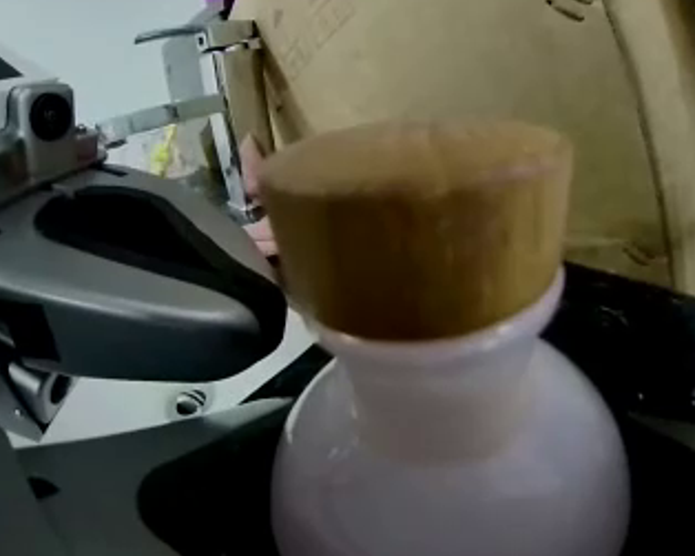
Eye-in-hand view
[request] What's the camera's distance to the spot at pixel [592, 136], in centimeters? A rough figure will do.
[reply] 11 centimeters or so.
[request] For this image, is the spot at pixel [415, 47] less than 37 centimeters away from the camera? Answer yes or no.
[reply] yes
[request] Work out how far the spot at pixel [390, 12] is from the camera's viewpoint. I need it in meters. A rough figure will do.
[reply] It's 0.15 meters away.
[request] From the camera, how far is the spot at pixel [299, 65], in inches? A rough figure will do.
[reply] The camera is 10 inches from the spot at pixel [299, 65].
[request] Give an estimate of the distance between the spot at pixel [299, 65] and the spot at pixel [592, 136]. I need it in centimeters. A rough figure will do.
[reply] ~22 centimeters
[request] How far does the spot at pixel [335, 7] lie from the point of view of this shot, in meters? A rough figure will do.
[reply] Depth: 0.18 meters.
